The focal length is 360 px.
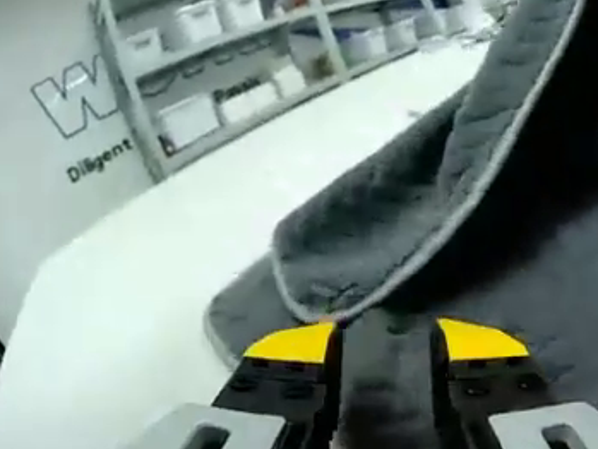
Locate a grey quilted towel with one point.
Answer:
[597, 199]

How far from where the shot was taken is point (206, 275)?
1.076 feet

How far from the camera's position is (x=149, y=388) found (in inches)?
8.36

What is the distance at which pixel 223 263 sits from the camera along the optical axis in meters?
0.34

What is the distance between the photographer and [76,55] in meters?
2.05

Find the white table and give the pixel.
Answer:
[134,319]

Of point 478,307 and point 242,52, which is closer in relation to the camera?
point 478,307

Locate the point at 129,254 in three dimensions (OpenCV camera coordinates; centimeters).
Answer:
(-25.1, 5.1, 49.5)

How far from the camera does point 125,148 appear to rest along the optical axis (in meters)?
2.37

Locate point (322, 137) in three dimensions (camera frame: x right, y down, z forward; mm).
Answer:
(40, -148, 612)

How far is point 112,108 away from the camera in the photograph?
2275 mm

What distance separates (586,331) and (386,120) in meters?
0.48

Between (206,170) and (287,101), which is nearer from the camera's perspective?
(206,170)

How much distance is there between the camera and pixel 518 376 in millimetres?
74

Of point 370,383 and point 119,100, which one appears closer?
point 370,383

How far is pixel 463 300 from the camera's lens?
163 mm

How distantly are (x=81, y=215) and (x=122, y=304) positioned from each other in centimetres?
231.3

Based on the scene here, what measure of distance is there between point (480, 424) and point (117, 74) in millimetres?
2765

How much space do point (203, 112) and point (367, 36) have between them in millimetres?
1606
